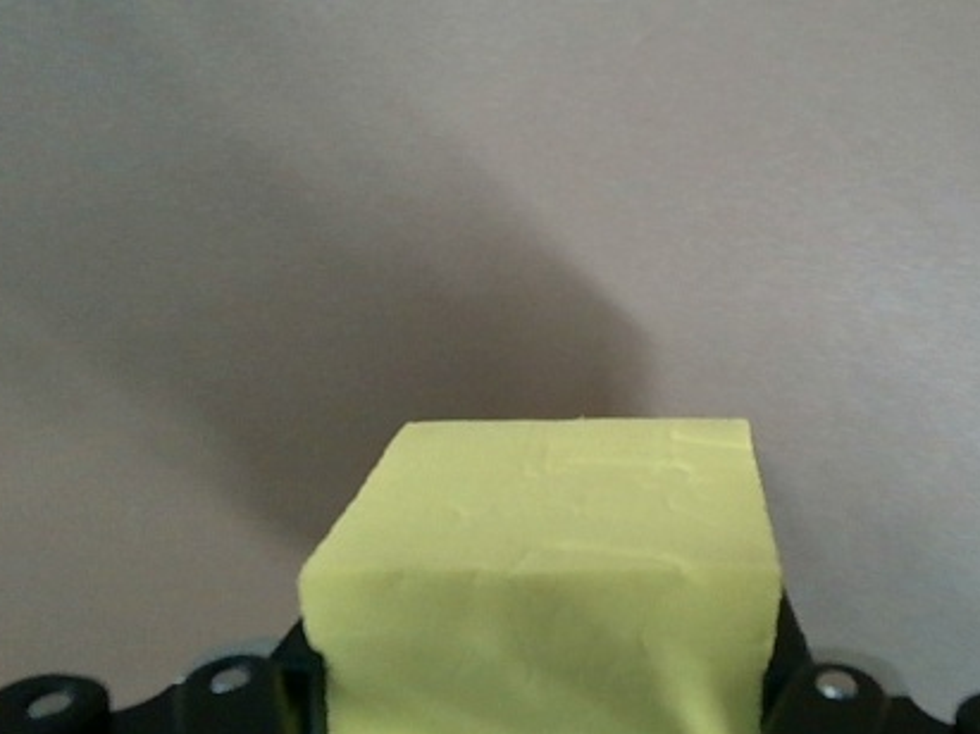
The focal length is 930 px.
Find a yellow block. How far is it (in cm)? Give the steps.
Pixel: (542, 599)
Opposite edges: (308, 627), (773, 627)
Span in the image = 773 - 308 = 465 px
True span ≈ 6.1 cm
Depth = focal length * true span / span in the image = 930 * 6.1 / 465 = 12.2 cm
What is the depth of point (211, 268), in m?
0.200
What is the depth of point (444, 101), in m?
0.196
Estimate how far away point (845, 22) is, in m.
0.197
